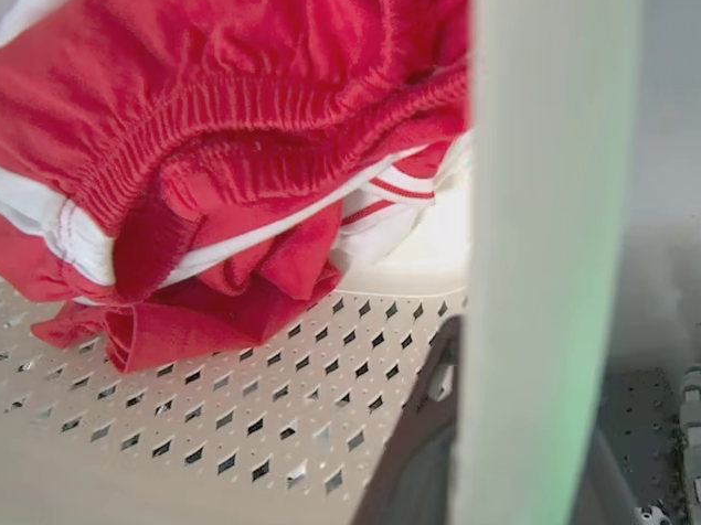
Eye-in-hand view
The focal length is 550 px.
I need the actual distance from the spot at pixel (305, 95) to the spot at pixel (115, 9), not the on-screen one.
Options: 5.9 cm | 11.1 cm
5.9 cm
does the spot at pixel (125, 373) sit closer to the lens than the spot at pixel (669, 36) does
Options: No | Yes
Yes
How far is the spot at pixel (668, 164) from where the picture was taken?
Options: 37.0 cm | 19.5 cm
37.0 cm
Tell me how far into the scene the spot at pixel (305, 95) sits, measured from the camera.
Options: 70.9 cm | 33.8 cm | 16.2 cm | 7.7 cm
16.2 cm
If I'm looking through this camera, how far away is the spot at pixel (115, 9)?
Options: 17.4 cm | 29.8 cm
17.4 cm
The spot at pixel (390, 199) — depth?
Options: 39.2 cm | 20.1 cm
20.1 cm
